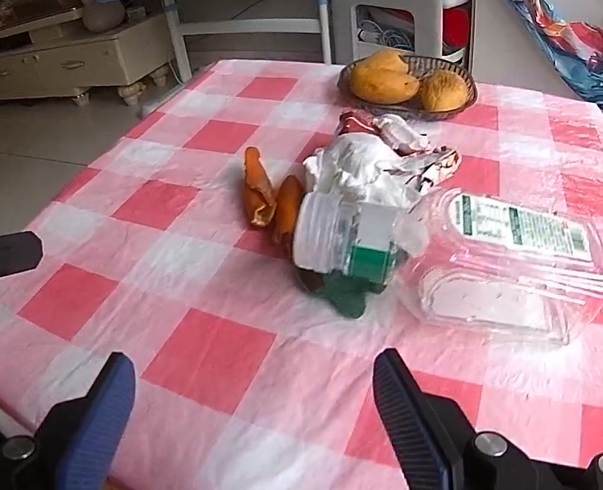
* **shallower of pixel <337, 72> and pixel <357, 232>:** pixel <357, 232>
* **greater camera distance (pixel <405, 153>, pixel <530, 322>):** pixel <405, 153>
* **estimated 3D distance, pixel <405, 153> to pixel <113, 345> (centimeters):** 25
* **pixel <354, 391> range from camera (centimeters):** 21
* **pixel <464, 51> or pixel <113, 345> farther away:** pixel <464, 51>
